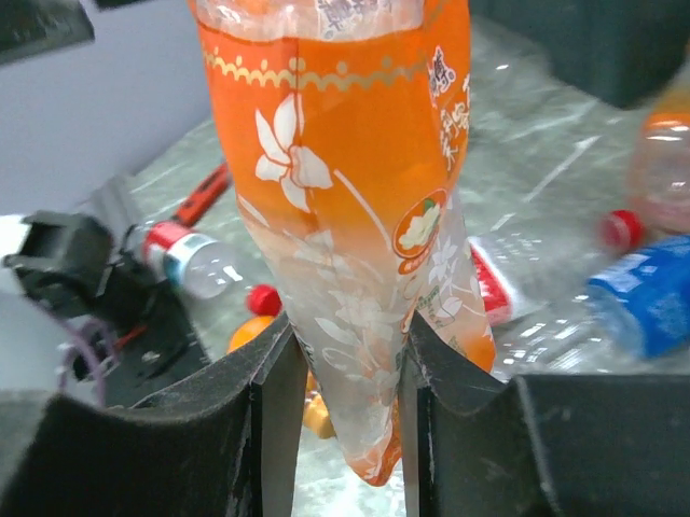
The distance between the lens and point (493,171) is 0.462 m.
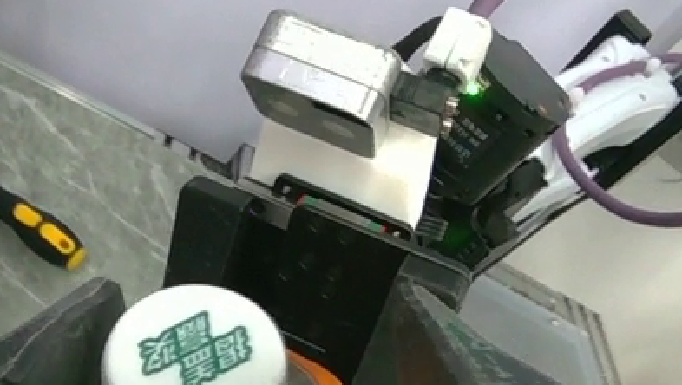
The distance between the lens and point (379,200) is 0.247 m.
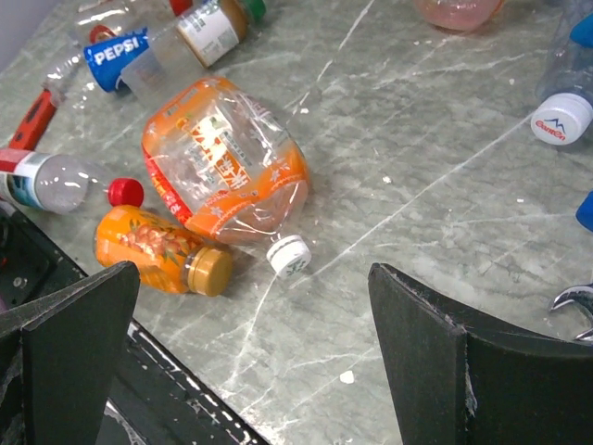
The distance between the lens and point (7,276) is 0.414 m.
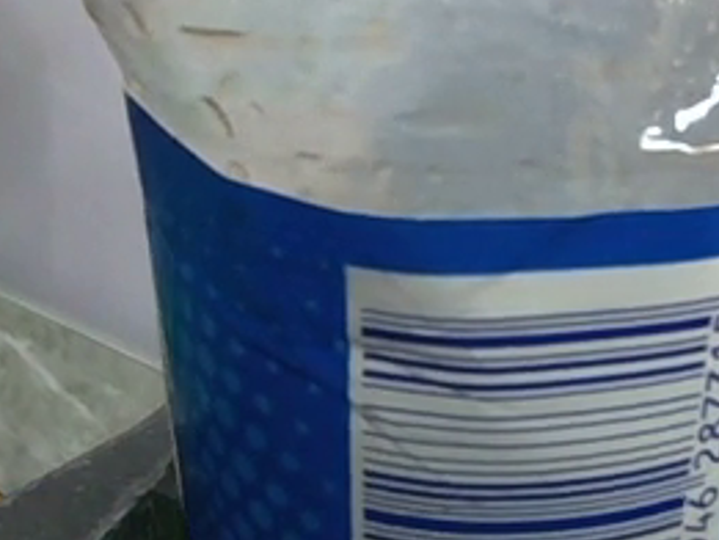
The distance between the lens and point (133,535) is 0.088 m.
